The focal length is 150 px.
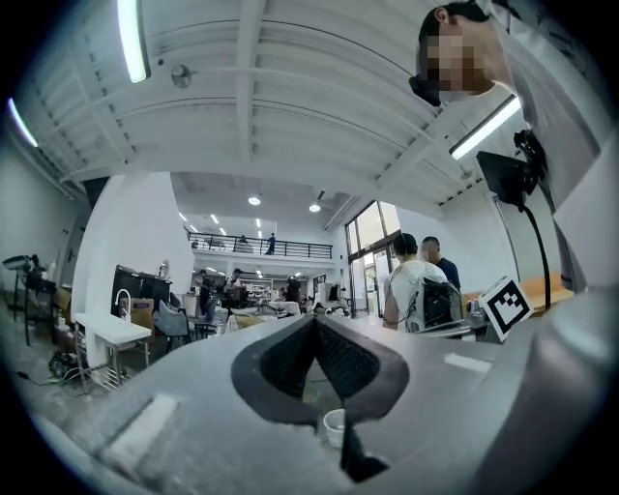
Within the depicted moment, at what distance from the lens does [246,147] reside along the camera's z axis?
1.323m

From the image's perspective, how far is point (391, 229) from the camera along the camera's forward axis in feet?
15.178

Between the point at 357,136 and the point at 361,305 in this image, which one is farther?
the point at 361,305

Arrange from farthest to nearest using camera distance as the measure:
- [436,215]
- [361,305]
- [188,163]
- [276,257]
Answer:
1. [276,257]
2. [361,305]
3. [436,215]
4. [188,163]

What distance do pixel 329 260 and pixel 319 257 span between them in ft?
1.624

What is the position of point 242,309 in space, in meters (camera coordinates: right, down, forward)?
(-0.953, 0.886, 1.780)

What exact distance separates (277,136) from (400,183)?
1.964 metres

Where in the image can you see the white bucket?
[334,425]

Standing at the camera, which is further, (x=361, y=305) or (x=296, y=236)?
(x=296, y=236)

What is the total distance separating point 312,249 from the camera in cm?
725.2

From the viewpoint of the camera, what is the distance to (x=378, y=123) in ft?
4.027

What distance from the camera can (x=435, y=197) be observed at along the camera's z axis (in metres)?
2.362

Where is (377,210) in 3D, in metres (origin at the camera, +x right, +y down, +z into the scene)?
(2.555, -1.358, 5.371)

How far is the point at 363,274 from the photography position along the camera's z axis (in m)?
5.798

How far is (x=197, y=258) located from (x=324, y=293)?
20.912 ft

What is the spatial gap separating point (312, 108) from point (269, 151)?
2.361 feet

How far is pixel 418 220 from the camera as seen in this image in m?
3.262

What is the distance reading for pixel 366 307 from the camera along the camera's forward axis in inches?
207.84
